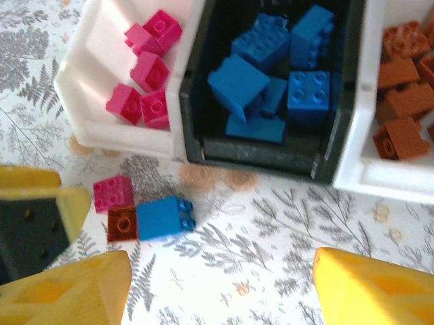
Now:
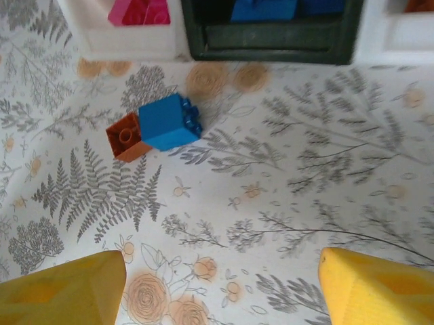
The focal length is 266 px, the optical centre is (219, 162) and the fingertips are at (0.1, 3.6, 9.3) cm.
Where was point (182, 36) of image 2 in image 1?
[181, 144]
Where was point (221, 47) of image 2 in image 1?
[216, 157]
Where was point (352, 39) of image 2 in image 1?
[333, 171]
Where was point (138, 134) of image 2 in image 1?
[135, 227]
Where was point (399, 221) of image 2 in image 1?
out of view
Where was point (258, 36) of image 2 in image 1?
[251, 154]
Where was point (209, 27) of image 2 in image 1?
[206, 140]
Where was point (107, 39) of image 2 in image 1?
[105, 132]
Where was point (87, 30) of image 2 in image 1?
[85, 120]
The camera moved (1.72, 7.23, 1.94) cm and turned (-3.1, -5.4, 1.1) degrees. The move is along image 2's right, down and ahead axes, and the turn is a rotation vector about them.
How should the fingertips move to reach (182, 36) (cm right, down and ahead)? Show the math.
In image 1: (181, 144)
Lens distortion: small
Without the rotation = (181, 144) rotated by (3.1, 5.4, -1.1) degrees = (206, 130)
Parallax in y = 130 - 36 = 94 px
Pixels from centre = 130 - 162 = -32 px
Depth = (focal length * move down - pixels from centre * move ahead) / parallax = (266 * 7.23 - (-32) * 1.94) / 94 = (1923.18 - (-62.08)) / 94 = 1985.26 / 94 = 21.1 cm
Right of the camera = (x - centre x) * depth / focal length = (182 - 219) * 21.1 / 266 = -2.9 cm
Down from the camera = (y - centre y) * depth / focal length = (36 - 162) * 21.1 / 266 = -10.0 cm
Offset = (right, down, depth) - fingertips = (-2.9, -10.0, 21.1) - (0.1, 3.6, 9.3) = (-3.0, -13.6, 11.8) cm
Between the fingers? no
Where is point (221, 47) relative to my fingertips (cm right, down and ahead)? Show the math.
In image 1: (216, 157)
Lens distortion: small
Without the rotation = (216, 157) rotated by (3.1, 5.4, -1.1) degrees = (241, 142)
Parallax in y = 142 - 47 = 95 px
Pixels from centre = 142 - 162 = -20 px
Depth = (focal length * move down - pixels from centre * move ahead) / parallax = (266 * 7.23 - (-20) * 1.94) / 95 = (1923.18 - (-38.8)) / 95 = 1961.98 / 95 = 20.7 cm
Right of the camera = (x - centre x) * depth / focal length = (221 - 219) * 20.7 / 266 = 0.2 cm
Down from the camera = (y - centre y) * depth / focal length = (47 - 162) * 20.7 / 266 = -8.9 cm
Offset = (right, down, depth) - fingertips = (0.2, -8.9, 20.7) - (0.1, 3.6, 9.3) = (0.1, -12.5, 11.4) cm
Between the fingers? no
